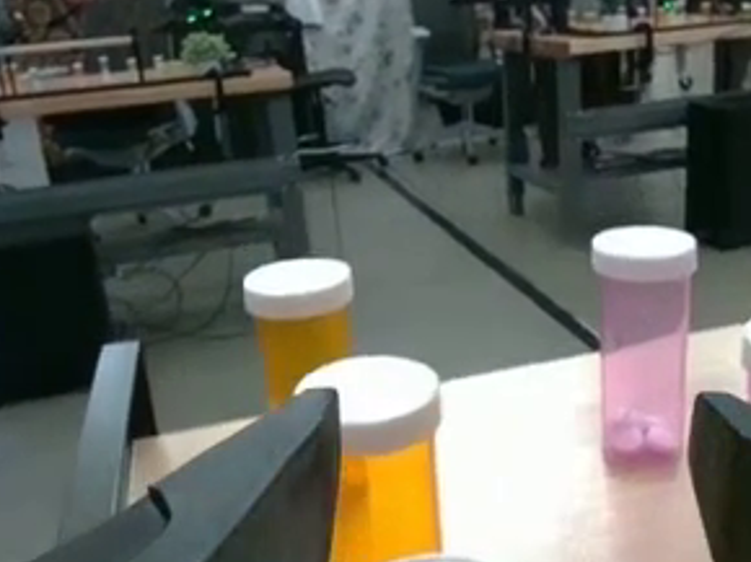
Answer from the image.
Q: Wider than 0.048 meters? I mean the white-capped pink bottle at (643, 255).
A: No
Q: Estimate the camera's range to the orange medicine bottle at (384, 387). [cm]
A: 14.8 centimeters
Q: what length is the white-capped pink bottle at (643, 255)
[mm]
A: 61 millimeters
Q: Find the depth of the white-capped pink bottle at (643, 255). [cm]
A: 20.4 centimeters
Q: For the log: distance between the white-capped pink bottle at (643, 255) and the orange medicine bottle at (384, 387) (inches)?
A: 3.3 inches
